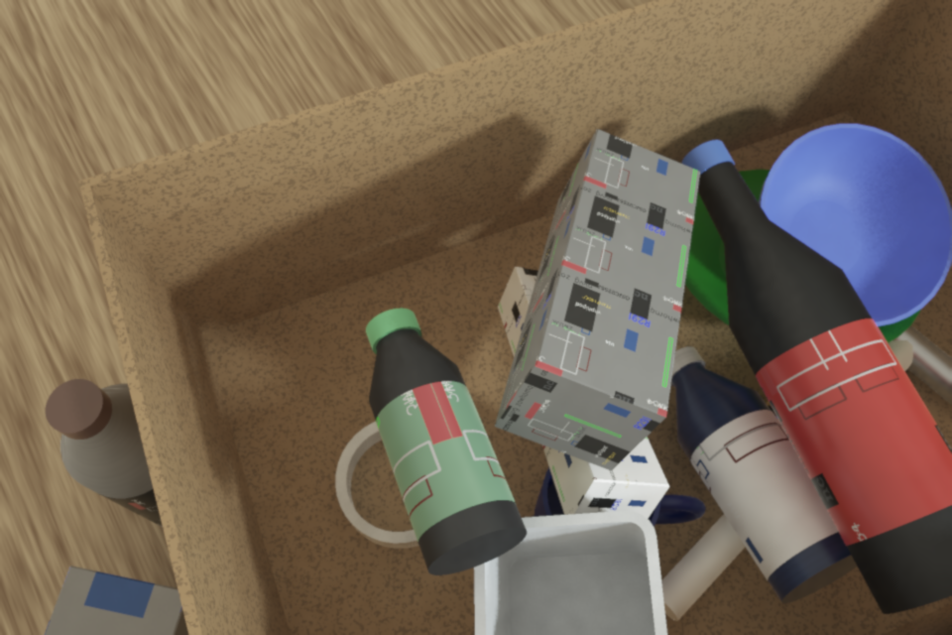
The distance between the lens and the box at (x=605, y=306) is 17.5 inches.
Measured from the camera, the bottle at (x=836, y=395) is 18.8 inches away.
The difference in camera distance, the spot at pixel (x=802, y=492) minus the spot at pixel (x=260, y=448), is -4.2 inches.
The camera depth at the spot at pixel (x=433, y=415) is 17.2 inches.
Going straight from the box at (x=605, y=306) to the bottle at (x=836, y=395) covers 5.8 inches.
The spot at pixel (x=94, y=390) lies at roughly 17.8 inches from the camera.
